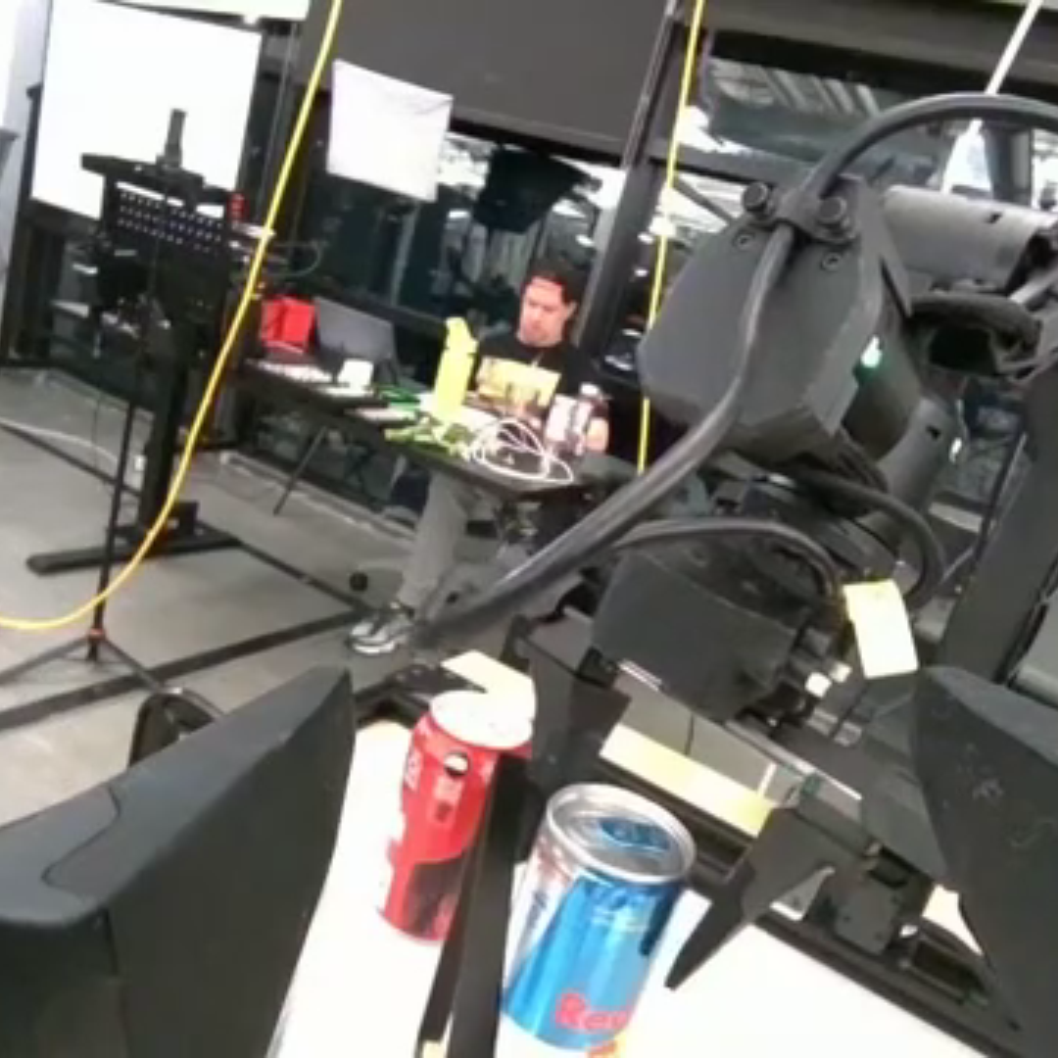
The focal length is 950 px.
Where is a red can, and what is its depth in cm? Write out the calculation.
Position in the image: (477, 730)
Endpoints: (391, 920), (489, 696)
Apparent size = √((489 − 391)² + (920 − 696)²) = 244 px
True size ≈ 12.8 cm
Depth = focal length × true size / apparent size = 950 × 12.8 / 244 = 49.8 cm
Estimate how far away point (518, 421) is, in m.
2.38
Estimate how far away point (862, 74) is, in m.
3.03
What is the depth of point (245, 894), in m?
0.08
